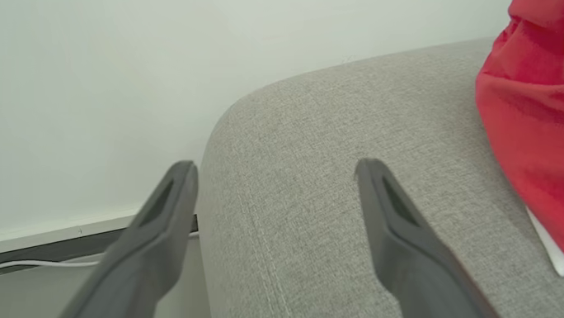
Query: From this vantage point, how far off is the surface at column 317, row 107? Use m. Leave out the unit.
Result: 0.310
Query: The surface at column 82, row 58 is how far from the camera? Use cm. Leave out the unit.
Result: 44.5
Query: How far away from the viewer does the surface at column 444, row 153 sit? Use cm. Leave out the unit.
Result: 24.7
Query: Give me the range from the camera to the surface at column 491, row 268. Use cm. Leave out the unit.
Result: 18.7
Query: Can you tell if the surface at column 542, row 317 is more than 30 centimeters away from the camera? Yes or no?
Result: No.
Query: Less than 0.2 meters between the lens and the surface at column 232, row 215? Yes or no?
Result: No.
